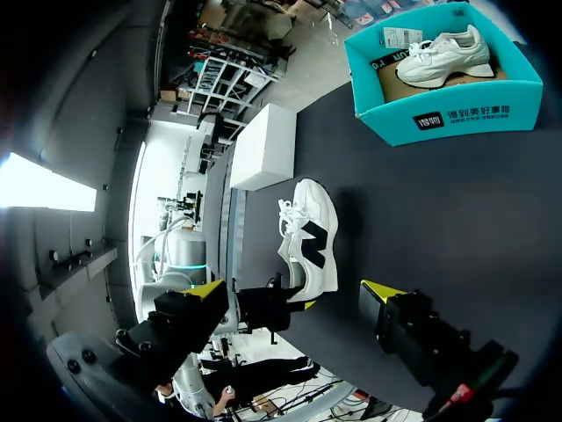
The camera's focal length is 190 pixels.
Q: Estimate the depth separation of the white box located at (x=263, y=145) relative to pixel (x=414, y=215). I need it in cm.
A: 28.8 centimeters
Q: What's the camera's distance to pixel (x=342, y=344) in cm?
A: 43.9 centimeters
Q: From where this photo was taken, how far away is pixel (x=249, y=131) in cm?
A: 78.1 centimeters
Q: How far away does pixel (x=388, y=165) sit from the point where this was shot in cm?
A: 39.4 centimeters
